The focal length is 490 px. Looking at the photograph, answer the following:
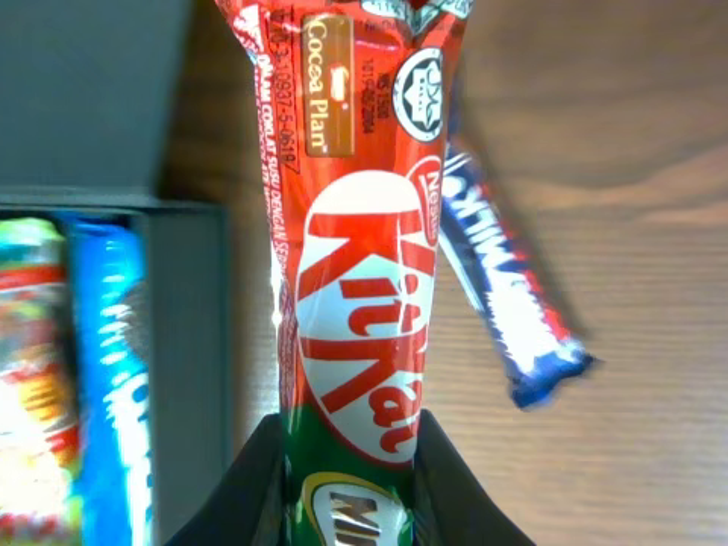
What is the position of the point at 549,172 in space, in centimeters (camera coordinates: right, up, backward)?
(8.1, 4.4, -21.9)

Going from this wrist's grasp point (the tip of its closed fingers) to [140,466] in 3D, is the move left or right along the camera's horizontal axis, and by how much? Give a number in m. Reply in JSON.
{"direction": "left", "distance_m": 0.082}

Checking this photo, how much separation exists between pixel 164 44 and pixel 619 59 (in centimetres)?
18.3

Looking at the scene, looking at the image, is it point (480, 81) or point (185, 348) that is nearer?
point (185, 348)

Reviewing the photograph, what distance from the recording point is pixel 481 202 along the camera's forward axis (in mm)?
196

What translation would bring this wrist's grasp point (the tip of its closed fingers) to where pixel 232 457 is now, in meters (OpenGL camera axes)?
(-0.059, -0.056, -0.142)

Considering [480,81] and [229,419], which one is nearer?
[480,81]

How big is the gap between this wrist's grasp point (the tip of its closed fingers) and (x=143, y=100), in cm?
12.3

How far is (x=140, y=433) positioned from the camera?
0.185 metres

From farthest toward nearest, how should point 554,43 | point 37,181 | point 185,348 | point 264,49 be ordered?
point 554,43
point 185,348
point 37,181
point 264,49

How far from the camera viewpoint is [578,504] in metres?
0.240

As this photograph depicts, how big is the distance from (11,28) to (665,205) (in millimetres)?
264

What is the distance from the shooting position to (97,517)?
19.4cm

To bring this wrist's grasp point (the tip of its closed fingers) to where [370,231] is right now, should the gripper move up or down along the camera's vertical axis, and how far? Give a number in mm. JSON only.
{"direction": "up", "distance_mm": 40}

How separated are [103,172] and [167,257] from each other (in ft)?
0.107

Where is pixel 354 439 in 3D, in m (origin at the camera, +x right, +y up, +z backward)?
(-0.001, -0.023, -0.068)

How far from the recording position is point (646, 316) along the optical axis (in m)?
0.227

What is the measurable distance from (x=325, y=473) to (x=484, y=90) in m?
0.189

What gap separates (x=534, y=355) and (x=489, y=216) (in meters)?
0.062

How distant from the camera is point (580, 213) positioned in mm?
221

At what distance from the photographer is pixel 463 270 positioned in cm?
21.8

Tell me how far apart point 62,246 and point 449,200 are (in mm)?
172

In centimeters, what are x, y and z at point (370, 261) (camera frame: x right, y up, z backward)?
(0.1, 0.1, -6.2)

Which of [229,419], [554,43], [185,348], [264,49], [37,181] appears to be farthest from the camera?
[229,419]

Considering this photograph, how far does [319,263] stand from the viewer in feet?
0.204

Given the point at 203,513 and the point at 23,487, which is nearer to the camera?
the point at 203,513

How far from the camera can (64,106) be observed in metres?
0.150
